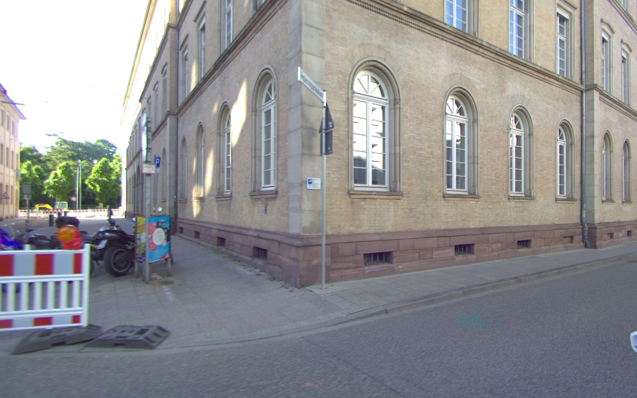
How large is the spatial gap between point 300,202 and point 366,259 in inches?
85.2

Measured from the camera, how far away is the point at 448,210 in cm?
885

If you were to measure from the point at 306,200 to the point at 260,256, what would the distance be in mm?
2452

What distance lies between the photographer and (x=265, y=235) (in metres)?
7.44

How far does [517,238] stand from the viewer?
11016 millimetres

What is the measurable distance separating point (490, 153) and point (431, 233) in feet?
11.2

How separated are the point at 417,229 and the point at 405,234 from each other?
1.57ft

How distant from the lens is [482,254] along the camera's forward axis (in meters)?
9.41

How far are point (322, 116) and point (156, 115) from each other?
16759 mm

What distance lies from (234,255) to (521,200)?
908 cm

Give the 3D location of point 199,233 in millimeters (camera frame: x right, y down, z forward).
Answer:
(-4403, 1233, 12436)

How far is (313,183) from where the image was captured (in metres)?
6.56

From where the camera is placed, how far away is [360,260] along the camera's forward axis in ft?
23.4

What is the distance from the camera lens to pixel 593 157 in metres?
13.0

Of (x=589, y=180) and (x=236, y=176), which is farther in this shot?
(x=589, y=180)

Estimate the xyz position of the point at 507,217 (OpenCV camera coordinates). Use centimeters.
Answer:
(582, 55, 1040)

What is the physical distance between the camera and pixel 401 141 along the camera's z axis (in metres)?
7.90

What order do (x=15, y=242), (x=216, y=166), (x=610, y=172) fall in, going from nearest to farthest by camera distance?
(x=15, y=242) < (x=216, y=166) < (x=610, y=172)

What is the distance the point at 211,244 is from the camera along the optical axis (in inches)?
429

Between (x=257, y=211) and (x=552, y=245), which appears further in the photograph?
(x=552, y=245)

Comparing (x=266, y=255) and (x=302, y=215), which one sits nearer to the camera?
(x=302, y=215)

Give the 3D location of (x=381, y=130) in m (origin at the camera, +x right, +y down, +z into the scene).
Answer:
(1.51, -1.57, 8.12)

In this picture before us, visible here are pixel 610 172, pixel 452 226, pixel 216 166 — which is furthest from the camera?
pixel 610 172
